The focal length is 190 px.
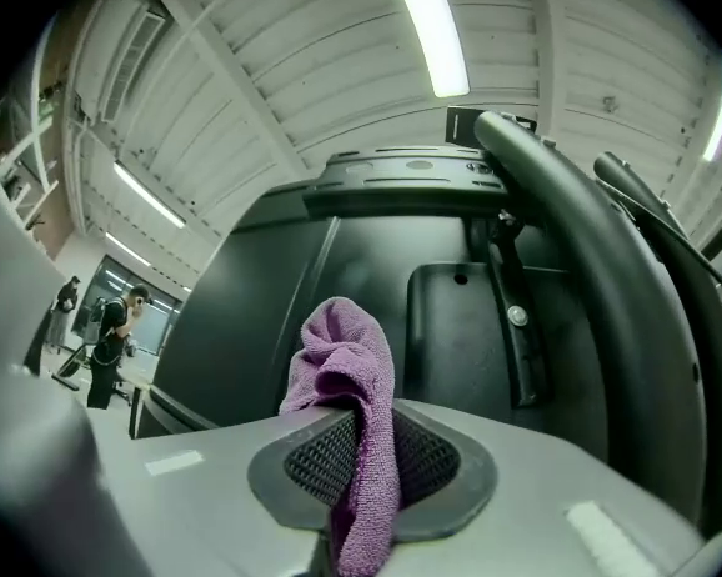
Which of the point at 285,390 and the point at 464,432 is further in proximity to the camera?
the point at 285,390

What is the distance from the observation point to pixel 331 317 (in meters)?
0.131

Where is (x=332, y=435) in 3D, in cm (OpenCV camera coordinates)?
(-1.3, 6.3, 6.9)

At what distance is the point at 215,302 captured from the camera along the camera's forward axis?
23.6cm

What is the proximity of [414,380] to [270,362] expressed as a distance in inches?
5.38

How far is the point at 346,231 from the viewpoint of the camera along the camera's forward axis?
264mm

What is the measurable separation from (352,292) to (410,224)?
0.130 metres

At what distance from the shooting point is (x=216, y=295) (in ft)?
0.805

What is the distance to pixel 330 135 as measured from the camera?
1.315 meters

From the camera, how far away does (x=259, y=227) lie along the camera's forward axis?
0.325 meters

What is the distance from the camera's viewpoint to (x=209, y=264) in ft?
0.990

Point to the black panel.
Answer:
(351, 267)

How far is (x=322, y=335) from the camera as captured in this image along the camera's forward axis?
12.9 centimetres

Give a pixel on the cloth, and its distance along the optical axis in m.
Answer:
[375, 430], 0.085 m

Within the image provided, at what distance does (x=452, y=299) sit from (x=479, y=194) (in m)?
0.096

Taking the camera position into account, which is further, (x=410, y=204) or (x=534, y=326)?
(x=410, y=204)

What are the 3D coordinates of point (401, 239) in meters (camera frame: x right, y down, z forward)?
(0.051, -0.064, 0.236)

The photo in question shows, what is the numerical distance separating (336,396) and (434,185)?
6.99 inches

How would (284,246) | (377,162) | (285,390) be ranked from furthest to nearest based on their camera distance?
(284,246)
(377,162)
(285,390)
